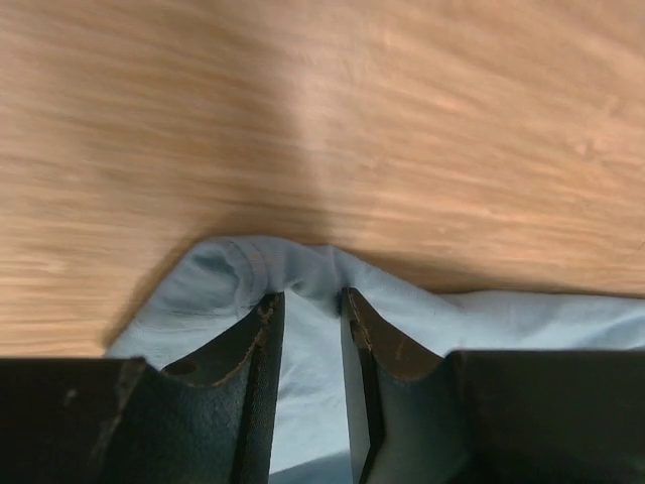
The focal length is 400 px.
depth to the surface at (270, 332) = 97 millimeters
depth to the surface at (314, 231) = 137 millimeters
depth to the surface at (304, 360) = 186 millimeters
depth to the surface at (326, 132) = 111 millimeters
depth to the surface at (27, 182) = 96 millimeters
depth to the surface at (539, 209) = 167 millimeters
camera range to the surface at (575, 36) = 113 millimeters
the surface at (539, 209) distance from the surface at (314, 231) = 100 millimeters
